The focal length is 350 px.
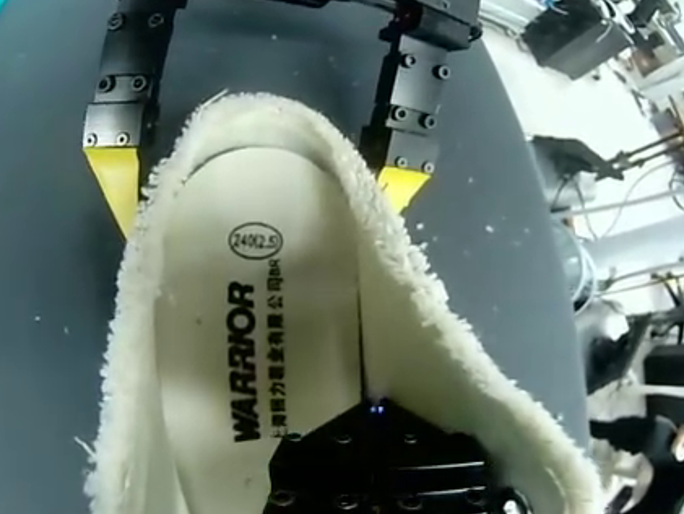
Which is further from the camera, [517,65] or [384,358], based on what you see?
[517,65]

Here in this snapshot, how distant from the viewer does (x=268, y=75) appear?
15.4cm

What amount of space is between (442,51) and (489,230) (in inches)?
4.12

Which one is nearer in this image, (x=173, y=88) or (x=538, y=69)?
(x=173, y=88)

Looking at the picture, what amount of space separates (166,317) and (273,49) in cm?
14.6

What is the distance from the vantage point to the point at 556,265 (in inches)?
7.82

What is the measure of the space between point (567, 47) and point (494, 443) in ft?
7.219

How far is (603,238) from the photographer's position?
739 millimetres

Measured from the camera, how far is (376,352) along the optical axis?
0.101 meters

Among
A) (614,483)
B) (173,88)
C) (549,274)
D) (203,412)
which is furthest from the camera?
(614,483)

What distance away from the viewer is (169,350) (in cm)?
8.8

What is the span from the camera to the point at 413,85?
11.2 cm

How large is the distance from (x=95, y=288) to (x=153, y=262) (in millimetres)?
57

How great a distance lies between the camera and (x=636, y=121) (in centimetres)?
219.9

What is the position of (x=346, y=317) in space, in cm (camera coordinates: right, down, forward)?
(0.1, 1.9, 10.8)

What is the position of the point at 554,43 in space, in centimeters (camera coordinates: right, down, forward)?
(118.1, -128.2, 142.4)

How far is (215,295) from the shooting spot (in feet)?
0.319

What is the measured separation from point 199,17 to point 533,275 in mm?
251

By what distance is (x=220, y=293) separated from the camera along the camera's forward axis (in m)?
0.098

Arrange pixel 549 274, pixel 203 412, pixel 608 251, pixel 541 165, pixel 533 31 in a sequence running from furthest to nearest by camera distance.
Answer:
pixel 533 31
pixel 541 165
pixel 608 251
pixel 549 274
pixel 203 412

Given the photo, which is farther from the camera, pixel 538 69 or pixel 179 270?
pixel 538 69

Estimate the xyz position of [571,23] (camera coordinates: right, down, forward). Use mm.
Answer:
(1229, -1363, 1274)

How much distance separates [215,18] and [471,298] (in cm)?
21.0
